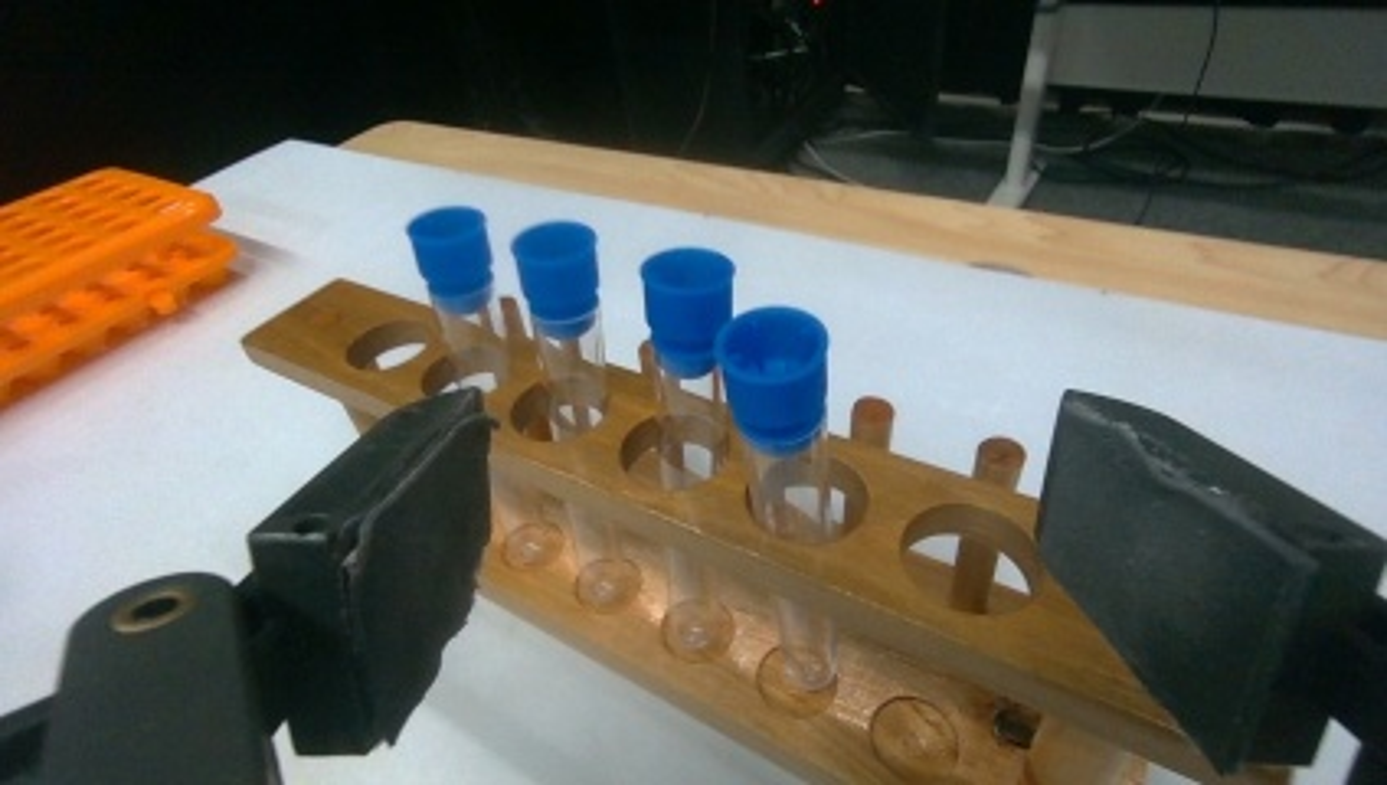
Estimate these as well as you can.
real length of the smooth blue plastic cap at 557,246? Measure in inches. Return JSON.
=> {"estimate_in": 0.9}
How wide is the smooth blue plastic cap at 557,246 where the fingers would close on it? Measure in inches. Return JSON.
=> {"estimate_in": 0.6}
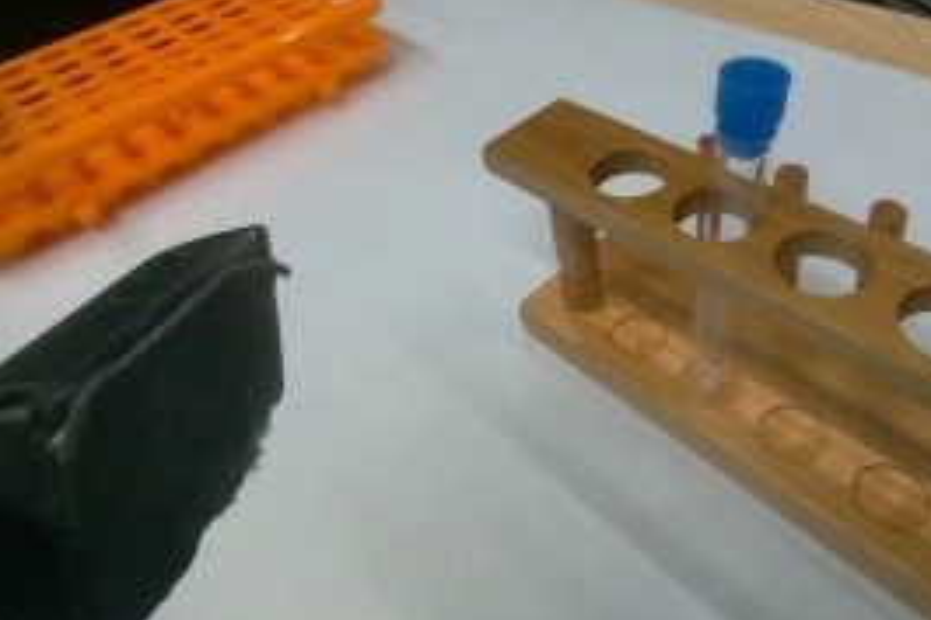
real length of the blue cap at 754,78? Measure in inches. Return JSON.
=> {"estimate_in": 0.9}
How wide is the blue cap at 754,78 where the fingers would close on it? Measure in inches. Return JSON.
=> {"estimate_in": 0.6}
